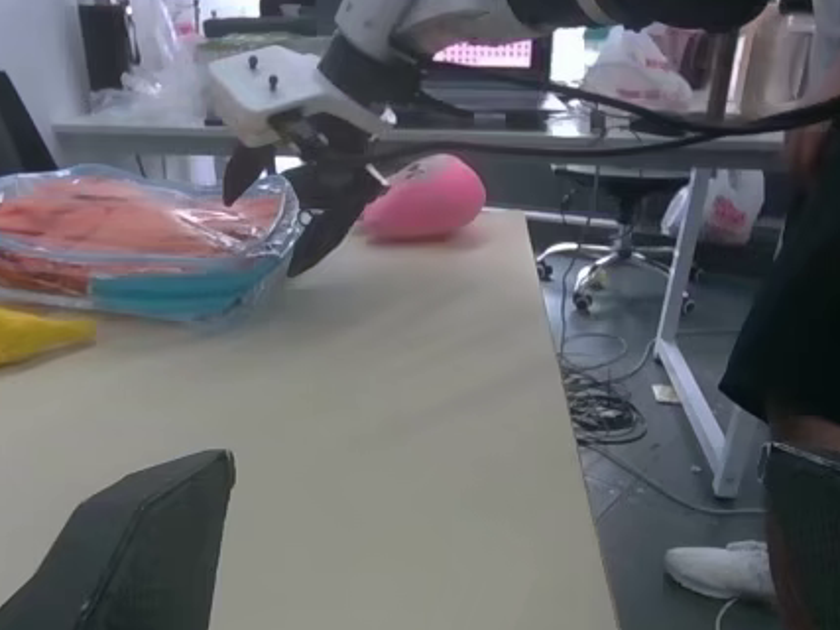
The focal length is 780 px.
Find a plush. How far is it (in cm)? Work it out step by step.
Location: (435, 197)
Opposite edges: (370, 237), (474, 174)
Size in pixels = √((474 − 370)² + (237 − 174)²) = 122 px
Physical size ≈ 9.4 cm
Depth = focal length × physical size / size in pixels = 780 × 9.4 / 122 = 60.1 cm
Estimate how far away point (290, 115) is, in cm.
43.4
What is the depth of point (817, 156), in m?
0.825
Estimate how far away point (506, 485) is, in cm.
33.7
